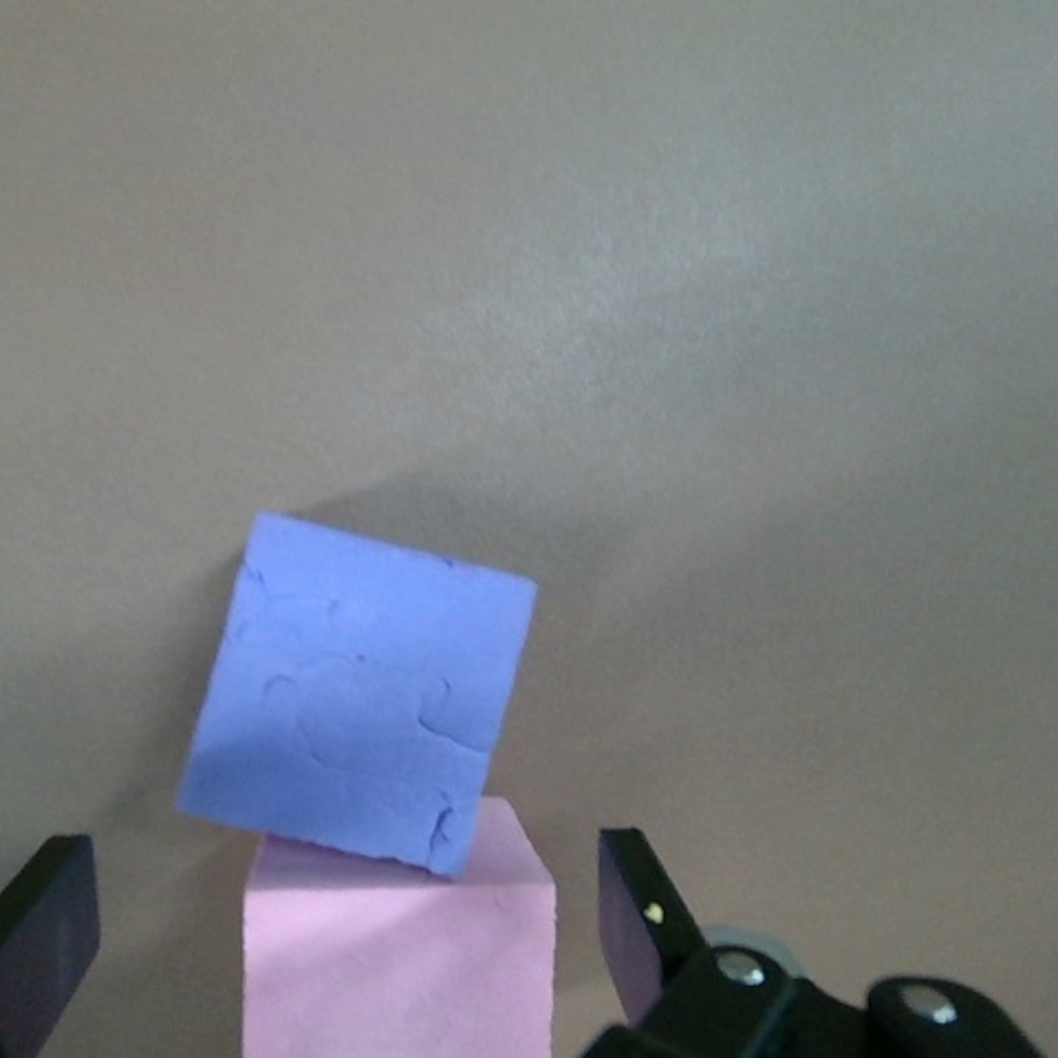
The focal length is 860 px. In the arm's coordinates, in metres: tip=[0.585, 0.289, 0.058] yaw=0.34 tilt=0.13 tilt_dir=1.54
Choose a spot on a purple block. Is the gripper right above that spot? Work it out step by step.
Purple block: pixel (369, 651)
Going straight down, the gripper lands at: (350, 824)
Error right in the picture ≈ 0.004 m
Error up in the picture ≈ 0.036 m
Picture right, in the arm's axes = (cos(yaw), sin(yaw)) = (cos(0.34), sin(0.34)) = (0.943, 0.333)
Picture up, in the arm's axes = (-sin(yaw), cos(yaw)) = (-0.333, 0.943)
Move = error right * picture right + error up * picture up = 0.004 * (0.943, 0.333) + 0.036 * (-0.333, 0.943) = (-0.008, 0.035) m
Target = tip + move = (0.585, 0.289) + (-0.008, 0.035) = (0.577, 0.324) m
Distance to move = sqrt((-0.008)^2 + 0.035^2) = 0.036 m
Lined up (within 0.02 m)? 0.036 >= 0.02, so no
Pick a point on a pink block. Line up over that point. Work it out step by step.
Pink block: pixel (373, 959)
Going straight down, the gripper lands at: (350, 824)
Error right in the picture ≈ 0.005 m
Error up in the picture ≈ -0.028 m
Picture right, in the arm's axes = (cos(yaw), sin(yaw)) = (cos(0.34), sin(0.34)) = (0.943, 0.333)
Picture up, in the arm's axes = (-sin(yaw), cos(yaw)) = (-0.333, 0.943)
Move = error right * picture right + error up * picture up = 0.005 * (0.943, 0.333) + (-0.028) * (-0.333, 0.943) = (0.014, -0.025) m
Target = tip + move = (0.585, 0.289) + (0.014, -0.025) = (0.599, 0.264) m
Distance to move = sqrt(0.014^2 + (-0.025)^2) = 0.029 m
Already lined up (within 0.02 m)? 0.029 >= 0.02, so no
